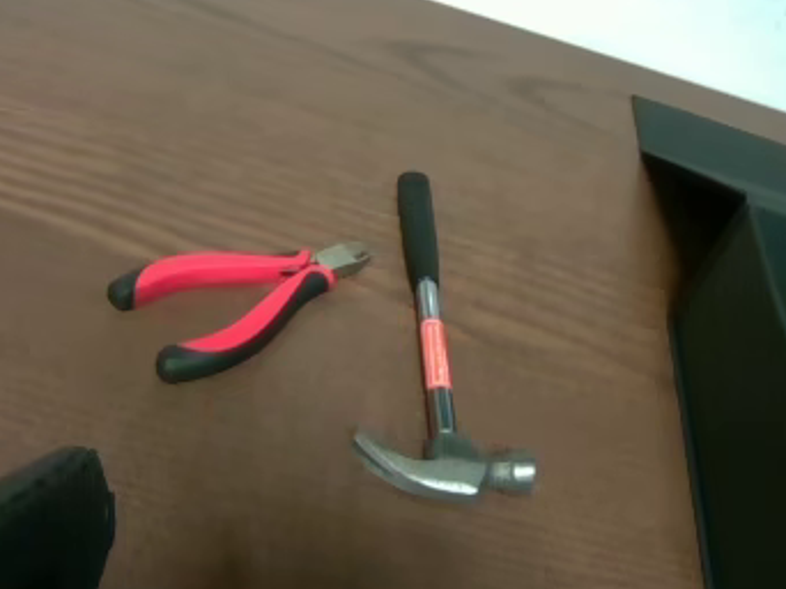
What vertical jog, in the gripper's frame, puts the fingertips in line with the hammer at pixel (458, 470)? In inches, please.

4.8 in down

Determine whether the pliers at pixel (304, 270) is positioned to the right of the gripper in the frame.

Nope

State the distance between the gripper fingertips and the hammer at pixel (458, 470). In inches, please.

7.1 in

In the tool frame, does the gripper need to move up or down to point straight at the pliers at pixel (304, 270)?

Down

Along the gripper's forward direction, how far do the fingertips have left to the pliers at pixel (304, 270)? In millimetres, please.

205 mm

